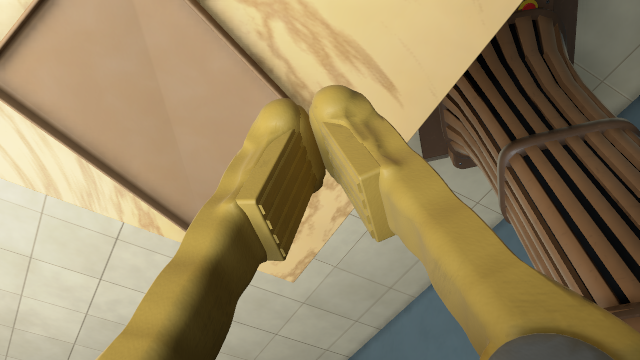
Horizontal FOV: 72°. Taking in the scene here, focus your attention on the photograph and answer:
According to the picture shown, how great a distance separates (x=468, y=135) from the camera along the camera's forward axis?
112.2 centimetres

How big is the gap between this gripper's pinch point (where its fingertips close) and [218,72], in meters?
0.331

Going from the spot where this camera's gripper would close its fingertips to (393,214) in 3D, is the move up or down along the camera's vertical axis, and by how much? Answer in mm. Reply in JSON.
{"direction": "down", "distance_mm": 23}

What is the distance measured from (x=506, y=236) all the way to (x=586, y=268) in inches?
46.83

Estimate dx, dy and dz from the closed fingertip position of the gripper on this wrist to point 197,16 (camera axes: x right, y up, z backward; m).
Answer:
(-0.112, 0.135, -0.269)

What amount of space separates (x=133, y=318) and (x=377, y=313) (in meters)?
2.233

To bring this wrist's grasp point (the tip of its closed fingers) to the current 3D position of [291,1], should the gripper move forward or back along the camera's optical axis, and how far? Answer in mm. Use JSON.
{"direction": "forward", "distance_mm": 265}

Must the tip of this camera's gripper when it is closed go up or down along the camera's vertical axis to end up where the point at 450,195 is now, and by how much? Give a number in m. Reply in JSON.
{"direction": "down", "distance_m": 0.018}

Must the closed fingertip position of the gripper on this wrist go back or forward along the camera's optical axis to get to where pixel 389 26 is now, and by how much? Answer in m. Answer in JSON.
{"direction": "forward", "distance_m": 0.280}

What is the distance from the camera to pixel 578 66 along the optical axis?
4.636 ft

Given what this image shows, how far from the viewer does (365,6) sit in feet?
1.324

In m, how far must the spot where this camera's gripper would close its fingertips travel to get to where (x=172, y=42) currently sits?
0.337

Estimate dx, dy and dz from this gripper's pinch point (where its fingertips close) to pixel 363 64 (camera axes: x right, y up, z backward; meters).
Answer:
(0.044, 0.100, -0.303)

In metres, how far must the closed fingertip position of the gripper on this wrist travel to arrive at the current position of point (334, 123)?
0.021

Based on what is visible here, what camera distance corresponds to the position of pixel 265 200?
0.102m

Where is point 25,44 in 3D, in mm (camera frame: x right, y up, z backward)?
(-280, 129, -419)

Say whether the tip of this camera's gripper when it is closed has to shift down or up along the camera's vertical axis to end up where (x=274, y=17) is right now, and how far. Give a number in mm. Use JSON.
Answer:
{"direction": "up", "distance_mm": 136}

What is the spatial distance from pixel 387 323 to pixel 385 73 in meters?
2.012

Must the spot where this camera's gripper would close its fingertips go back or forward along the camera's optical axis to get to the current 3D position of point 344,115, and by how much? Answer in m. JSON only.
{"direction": "back", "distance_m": 0.021}

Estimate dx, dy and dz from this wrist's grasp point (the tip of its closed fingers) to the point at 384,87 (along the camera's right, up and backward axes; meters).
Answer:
(0.067, 0.080, -0.318)
